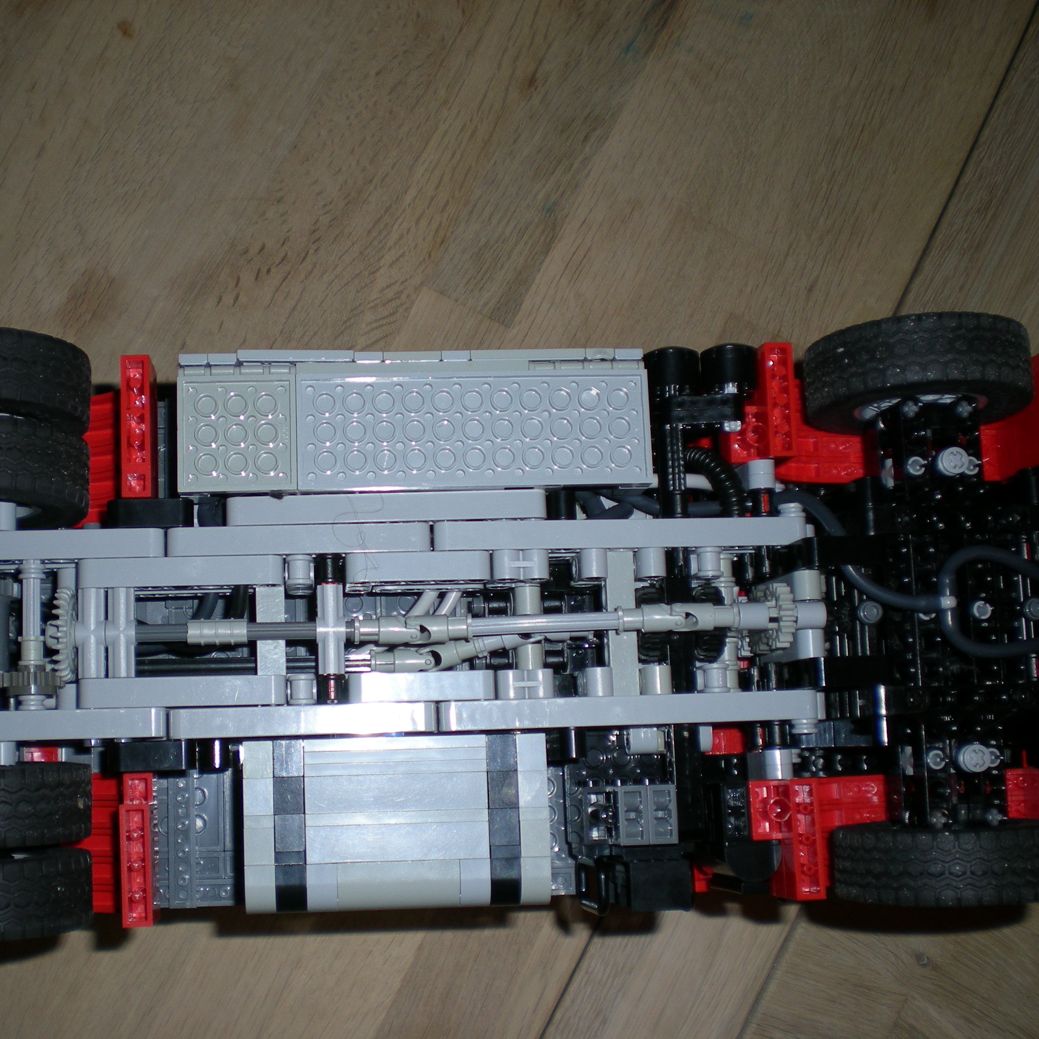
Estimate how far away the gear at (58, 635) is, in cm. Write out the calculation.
Edge pixels: (60, 588), (60, 682)
Real span ≈ 2.5 cm
Span in pixels = 682 - 588 = 94 px
Focal length ≈ 1520 px
Depth = focal length × real span / span in pixels = 1520 × 2.5 / 94 = 40.4 cm
